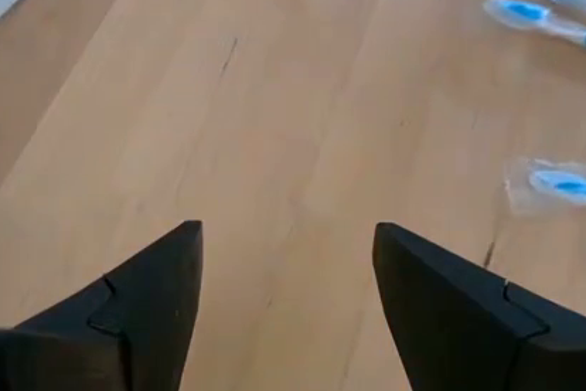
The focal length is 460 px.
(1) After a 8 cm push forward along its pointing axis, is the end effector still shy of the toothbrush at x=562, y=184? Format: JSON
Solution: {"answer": true}
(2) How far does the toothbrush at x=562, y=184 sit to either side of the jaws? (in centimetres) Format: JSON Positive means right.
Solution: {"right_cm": 16.2}
